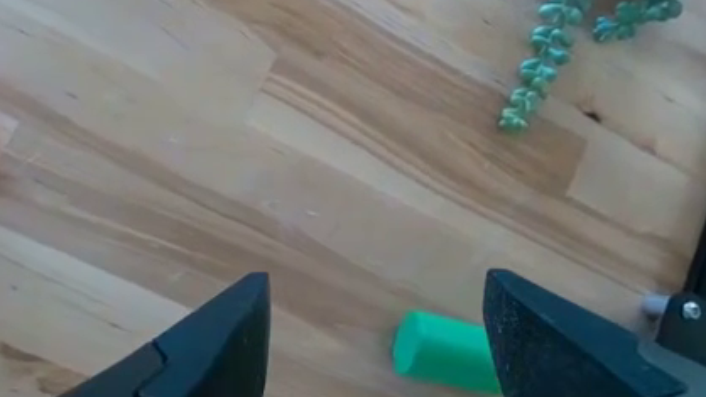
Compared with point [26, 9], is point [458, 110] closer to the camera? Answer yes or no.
no
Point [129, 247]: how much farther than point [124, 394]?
approximately 184 mm
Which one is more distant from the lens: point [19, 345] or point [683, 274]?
point [683, 274]
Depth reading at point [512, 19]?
approximately 300 mm
